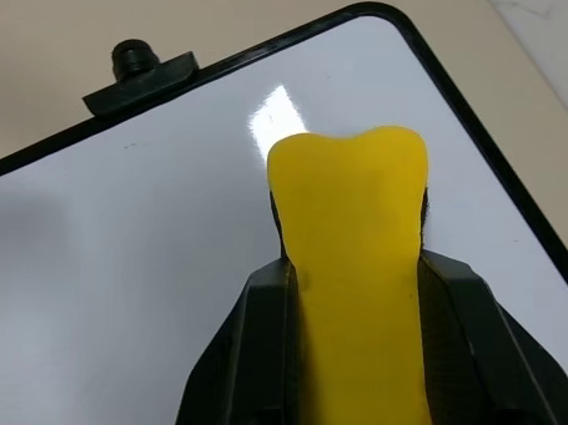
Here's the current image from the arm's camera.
**Question:** Give me the depth of the spot at pixel (187,157).
1. 24.6 cm
2. 12.7 cm
**Answer:** 2

**Question:** Depth-wise, which is further back, the spot at pixel (477,312) or the eraser at (351,217)?
1. the eraser at (351,217)
2. the spot at pixel (477,312)
**Answer:** 1

**Question:** Please report the distance between the lens and the spot at pixel (187,394).
1. 2.3 cm
2. 3.9 cm
3. 1.3 cm
4. 6.7 cm
**Answer:** 4

**Question:** Could you tell me how far apart the spot at pixel (487,264) and the eraser at (351,217) really are?
1. 3.7 cm
2. 6.5 cm
**Answer:** 1

